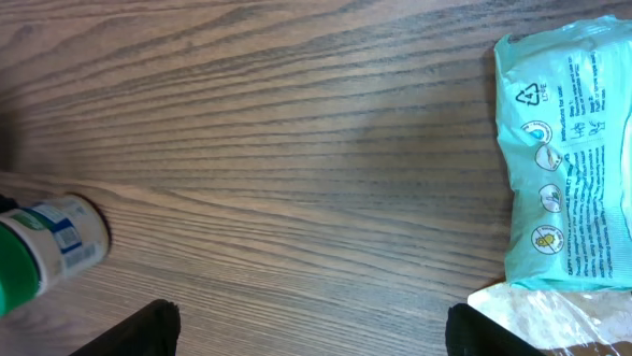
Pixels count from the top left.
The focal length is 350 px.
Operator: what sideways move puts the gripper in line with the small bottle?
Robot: 7.7 inches to the left
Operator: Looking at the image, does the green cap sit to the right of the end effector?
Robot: no
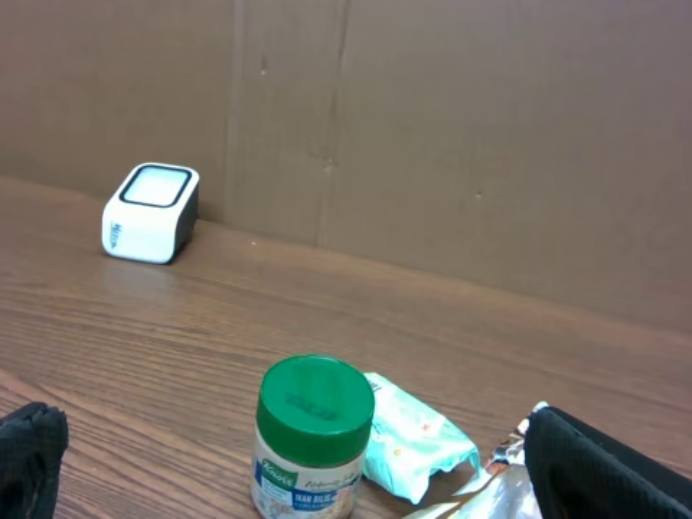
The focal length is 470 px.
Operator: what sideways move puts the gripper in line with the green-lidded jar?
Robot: 0.2 inches to the right
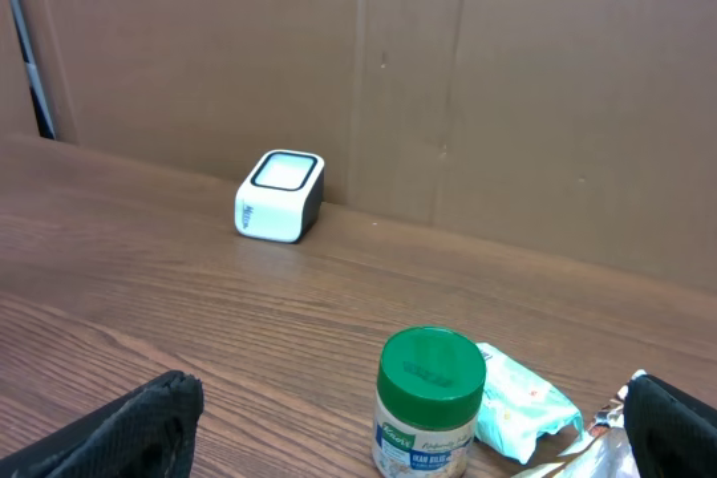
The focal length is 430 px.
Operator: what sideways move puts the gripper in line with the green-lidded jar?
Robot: 0.2 inches to the right
